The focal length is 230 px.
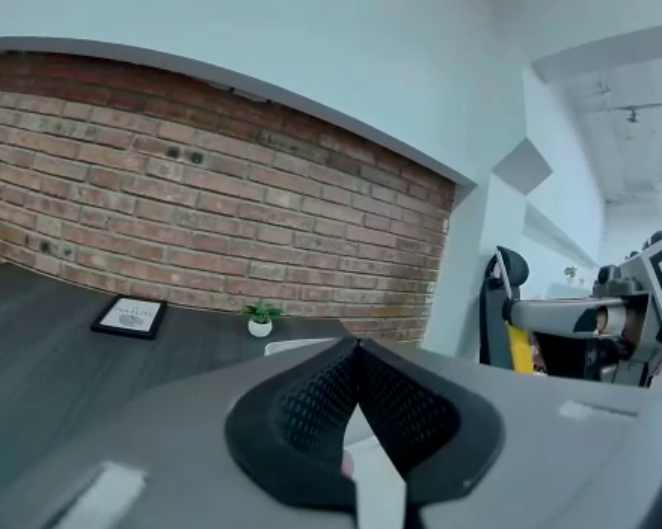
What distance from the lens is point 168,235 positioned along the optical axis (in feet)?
1.942

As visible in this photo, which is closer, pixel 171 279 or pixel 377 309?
pixel 171 279

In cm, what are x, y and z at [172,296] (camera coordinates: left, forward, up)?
(47.6, 63.0, -10.5)

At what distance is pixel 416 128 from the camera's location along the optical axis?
2.170 feet

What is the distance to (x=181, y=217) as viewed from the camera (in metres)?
0.595

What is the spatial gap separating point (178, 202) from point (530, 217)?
191.7 cm

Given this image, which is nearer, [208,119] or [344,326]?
[208,119]

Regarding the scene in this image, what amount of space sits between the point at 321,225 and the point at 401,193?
0.363 meters

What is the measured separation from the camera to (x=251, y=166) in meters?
0.633

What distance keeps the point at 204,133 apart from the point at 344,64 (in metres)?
0.466

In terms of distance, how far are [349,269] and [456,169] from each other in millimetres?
583

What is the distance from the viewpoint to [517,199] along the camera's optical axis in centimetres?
89.7

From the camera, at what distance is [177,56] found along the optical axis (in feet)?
1.239

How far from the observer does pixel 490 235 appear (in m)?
0.849

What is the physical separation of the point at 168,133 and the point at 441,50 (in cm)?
105.2

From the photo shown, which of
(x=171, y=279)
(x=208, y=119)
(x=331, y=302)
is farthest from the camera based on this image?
(x=331, y=302)

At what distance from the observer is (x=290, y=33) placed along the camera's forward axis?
0.447 metres

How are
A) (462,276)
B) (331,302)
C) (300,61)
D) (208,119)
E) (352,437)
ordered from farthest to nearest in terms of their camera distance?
(462,276)
(331,302)
(208,119)
(300,61)
(352,437)

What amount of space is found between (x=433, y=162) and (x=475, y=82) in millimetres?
522

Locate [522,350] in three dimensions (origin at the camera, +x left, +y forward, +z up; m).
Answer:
(-0.173, 0.165, -0.086)

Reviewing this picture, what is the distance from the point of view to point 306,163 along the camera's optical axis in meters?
0.691

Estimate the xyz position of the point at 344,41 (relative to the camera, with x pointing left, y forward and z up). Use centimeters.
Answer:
(-2.3, 50.1, 67.8)

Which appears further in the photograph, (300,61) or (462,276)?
(462,276)
